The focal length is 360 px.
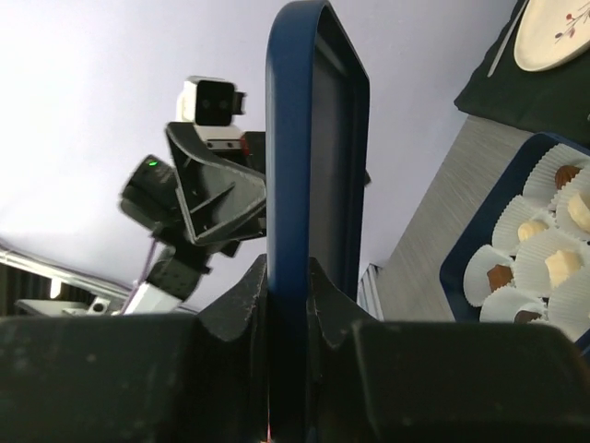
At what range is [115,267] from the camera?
89.5 centimetres

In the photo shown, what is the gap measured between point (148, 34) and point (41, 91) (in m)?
0.259

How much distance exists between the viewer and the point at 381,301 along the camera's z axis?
2.268 ft

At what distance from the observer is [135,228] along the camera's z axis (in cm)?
83.6

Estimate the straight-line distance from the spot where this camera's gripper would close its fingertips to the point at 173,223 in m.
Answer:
0.255

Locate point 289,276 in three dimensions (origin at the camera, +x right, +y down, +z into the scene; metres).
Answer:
(-0.002, 0.015, 0.097)

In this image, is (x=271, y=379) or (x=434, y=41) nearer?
(x=271, y=379)

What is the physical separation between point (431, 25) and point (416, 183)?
28.6cm

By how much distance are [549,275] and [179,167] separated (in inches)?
12.79

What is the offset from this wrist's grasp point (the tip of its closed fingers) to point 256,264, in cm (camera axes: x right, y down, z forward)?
(-1.1, -0.3, -2.0)

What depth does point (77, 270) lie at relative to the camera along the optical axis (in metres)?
0.909

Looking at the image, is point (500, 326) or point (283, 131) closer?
point (500, 326)

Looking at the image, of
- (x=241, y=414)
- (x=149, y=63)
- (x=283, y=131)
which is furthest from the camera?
(x=149, y=63)

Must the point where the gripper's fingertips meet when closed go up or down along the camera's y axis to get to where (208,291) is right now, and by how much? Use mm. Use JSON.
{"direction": "down", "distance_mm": 156}

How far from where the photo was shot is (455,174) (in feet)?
1.897

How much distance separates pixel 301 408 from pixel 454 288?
349 millimetres

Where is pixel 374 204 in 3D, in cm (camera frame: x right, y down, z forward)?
(16.5, -3.5, 76.1)

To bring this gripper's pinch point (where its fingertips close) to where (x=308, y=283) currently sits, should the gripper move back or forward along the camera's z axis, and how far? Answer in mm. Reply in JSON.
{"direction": "back", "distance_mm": 43}

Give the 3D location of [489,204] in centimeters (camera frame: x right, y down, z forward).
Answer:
(20.2, -1.7, 37.4)

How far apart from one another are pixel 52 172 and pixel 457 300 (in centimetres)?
83.7

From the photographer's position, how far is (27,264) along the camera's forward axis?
918 mm

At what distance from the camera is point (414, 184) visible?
2.419 feet

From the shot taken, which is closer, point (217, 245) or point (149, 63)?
point (217, 245)

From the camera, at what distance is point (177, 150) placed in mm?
274

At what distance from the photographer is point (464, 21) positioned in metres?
0.607

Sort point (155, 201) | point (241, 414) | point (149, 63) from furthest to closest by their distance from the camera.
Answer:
point (149, 63) → point (155, 201) → point (241, 414)

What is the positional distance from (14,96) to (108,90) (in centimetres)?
19.9
